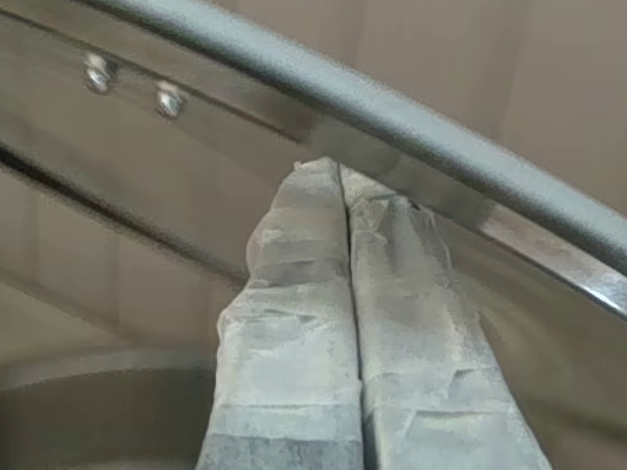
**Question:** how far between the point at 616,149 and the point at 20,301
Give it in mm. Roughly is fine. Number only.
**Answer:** 435

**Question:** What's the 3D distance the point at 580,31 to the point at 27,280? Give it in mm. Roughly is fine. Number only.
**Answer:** 429

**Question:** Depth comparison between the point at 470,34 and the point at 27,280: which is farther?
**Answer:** point at 27,280

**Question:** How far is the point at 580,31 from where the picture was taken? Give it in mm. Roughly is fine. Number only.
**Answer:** 352

